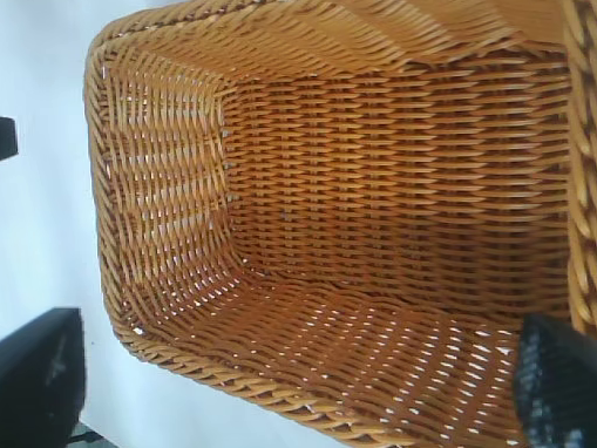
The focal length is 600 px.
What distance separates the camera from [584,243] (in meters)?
0.168

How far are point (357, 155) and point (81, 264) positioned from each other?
0.329 m

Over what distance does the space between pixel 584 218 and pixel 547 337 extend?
7.0 centimetres

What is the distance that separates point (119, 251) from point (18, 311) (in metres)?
0.347

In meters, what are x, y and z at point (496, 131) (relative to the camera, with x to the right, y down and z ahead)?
(0.089, -0.042, 0.270)

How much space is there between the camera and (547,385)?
0.111m

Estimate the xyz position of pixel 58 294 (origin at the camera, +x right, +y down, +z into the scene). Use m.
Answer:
(-0.230, 0.068, 0.584)

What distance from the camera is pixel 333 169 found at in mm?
334

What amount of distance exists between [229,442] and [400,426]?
9.65 inches

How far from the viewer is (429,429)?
0.743 ft

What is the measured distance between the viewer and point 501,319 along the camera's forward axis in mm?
282

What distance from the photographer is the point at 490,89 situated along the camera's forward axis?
26.9 cm

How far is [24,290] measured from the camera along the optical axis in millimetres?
630

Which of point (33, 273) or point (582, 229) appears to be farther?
point (33, 273)

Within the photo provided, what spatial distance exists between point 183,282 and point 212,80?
129 millimetres

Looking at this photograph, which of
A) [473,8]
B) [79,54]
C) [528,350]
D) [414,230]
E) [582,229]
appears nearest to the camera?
[528,350]

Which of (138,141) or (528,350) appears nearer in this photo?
(528,350)

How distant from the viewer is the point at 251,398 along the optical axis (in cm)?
29.0

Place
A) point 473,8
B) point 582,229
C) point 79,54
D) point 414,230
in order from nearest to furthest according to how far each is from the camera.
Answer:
point 582,229, point 473,8, point 414,230, point 79,54

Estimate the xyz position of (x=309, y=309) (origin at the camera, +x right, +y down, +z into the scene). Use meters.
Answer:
(0.006, 0.047, 0.336)

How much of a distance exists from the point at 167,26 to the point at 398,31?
11.4cm

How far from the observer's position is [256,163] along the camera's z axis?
37.2 centimetres

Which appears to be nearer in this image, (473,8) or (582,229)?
(582,229)
